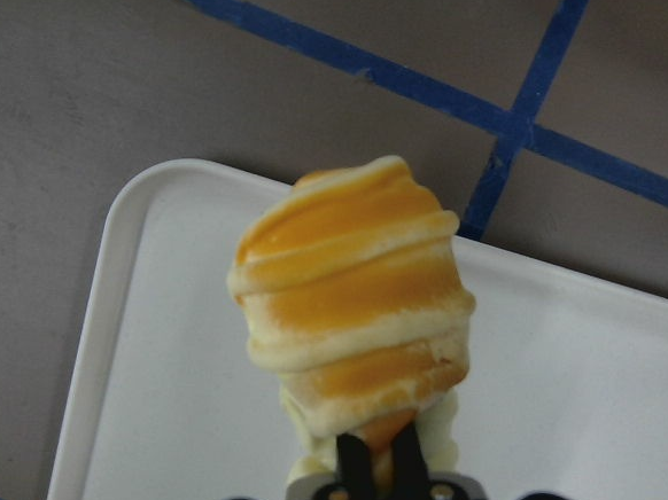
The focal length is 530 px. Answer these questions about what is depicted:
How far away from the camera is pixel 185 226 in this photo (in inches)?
8.15

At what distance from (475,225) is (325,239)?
0.285 ft

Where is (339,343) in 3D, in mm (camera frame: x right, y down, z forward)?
(1, 24, 137)

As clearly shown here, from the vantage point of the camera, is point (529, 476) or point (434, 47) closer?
point (434, 47)

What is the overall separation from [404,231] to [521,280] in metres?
0.086

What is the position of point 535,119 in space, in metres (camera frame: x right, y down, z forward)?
(0.075, -0.049, 0.200)

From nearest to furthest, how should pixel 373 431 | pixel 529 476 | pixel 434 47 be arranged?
pixel 373 431, pixel 434 47, pixel 529 476

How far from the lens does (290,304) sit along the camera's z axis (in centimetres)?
14.1

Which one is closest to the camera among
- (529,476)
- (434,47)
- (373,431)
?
(373,431)

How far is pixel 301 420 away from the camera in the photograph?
14.6cm

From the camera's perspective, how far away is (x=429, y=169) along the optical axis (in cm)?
20.4

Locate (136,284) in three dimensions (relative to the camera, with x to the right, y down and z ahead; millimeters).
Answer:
(-79, 14, 211)

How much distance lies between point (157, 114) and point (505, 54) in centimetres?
13.2

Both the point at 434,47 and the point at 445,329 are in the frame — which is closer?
the point at 445,329

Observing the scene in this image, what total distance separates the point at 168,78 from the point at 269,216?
8.8cm

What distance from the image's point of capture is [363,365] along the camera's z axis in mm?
138

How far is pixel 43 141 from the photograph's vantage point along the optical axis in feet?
0.680

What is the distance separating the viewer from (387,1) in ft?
0.641

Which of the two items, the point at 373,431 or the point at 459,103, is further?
the point at 459,103

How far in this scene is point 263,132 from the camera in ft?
0.669

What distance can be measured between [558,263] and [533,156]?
1.69 inches

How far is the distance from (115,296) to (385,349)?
0.123 meters

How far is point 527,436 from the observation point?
0.712 ft
